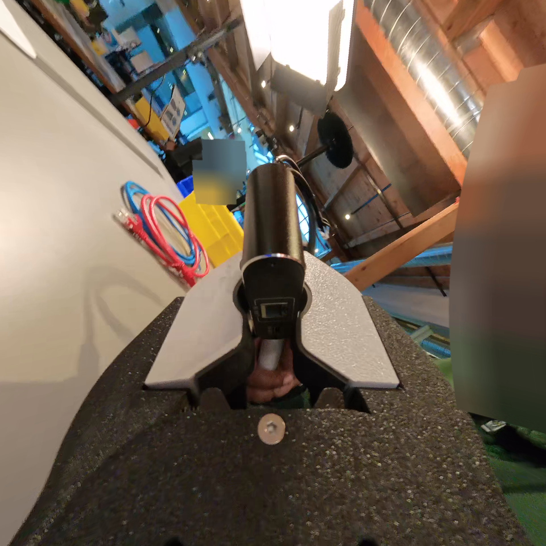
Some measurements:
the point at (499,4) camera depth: 1.7 meters.
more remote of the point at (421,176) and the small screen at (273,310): The point at (421,176).
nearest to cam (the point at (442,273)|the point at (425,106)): The point at (425,106).
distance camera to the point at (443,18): 1.9 meters.
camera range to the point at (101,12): 2.7 meters.
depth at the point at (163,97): 4.9 meters.
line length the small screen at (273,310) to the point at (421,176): 2.7 meters.
